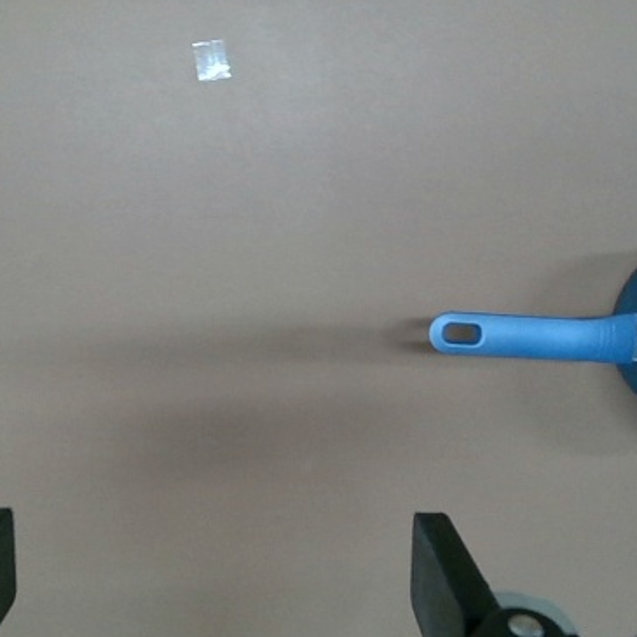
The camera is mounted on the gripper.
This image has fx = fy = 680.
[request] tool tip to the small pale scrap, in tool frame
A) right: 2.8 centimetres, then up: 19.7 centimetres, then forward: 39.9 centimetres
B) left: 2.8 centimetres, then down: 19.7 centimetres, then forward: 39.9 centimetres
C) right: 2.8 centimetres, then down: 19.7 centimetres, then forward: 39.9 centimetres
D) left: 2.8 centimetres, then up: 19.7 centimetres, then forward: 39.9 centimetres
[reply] D)
